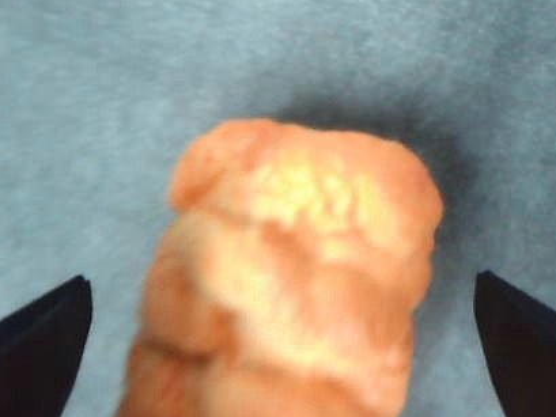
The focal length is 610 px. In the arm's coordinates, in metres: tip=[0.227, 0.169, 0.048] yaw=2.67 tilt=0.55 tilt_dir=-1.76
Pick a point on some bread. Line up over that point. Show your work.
Bread: at (291, 270)
Going straight down, the gripper lands at: (287, 294)
Offset right in the image: about 0.003 m
Offset up in the image: about 0.006 m
Image right, in the arm's axes = (cos(yaw), sin(yaw)) = (cos(2.67), sin(2.67)) = (-0.891, 0.454)
Image up, in the arm's axes = (-sin(yaw), cos(yaw)) = (-0.454, -0.891)
Move = offset right * image right + offset up * image up = 0.003 * (-0.891, 0.454) + 0.006 * (-0.454, -0.891) = (-0.005, -0.004) m
New position = tip + move = (0.227, 0.169) + (-0.005, -0.004) = (0.222, 0.165) m
Length of the move = sqrt((-0.005)^2 + (-0.004)^2) = 0.006 m
Already lined up (within 0.02 m)? 0.006 < 0.02, so yes
